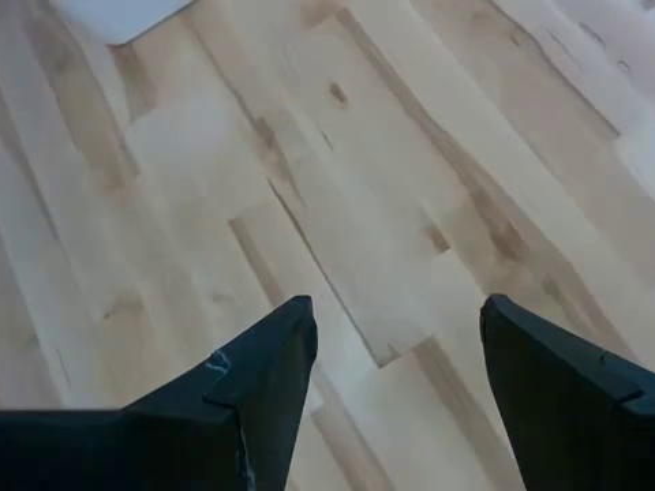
What is the depth value of the spot at pixel column 12, row 124? Tell me briefly.
=> I'd estimate 42.9 centimetres.
How far away does the spot at pixel column 509, row 464 sit from the point where this was shot? Tell me briefly.
=> 26.8 centimetres.
How far from the camera would you say the spot at pixel column 399, row 258 is? Tell me briefly.
=> Close to 31.5 centimetres.
Seen from the camera, which is farther off, the spot at pixel column 539, row 176 or the spot at pixel column 573, row 443? Tell me briefly.
=> The spot at pixel column 539, row 176 sits farther back.
Need depth of the spot at pixel column 560, row 168 from the camera. Tell me briefly.
=> Maybe 30.2 centimetres.
Compute the depth of the spot at pixel column 517, row 284 in camera coordinates. Tell me briefly.
=> 29.1 centimetres from the camera.
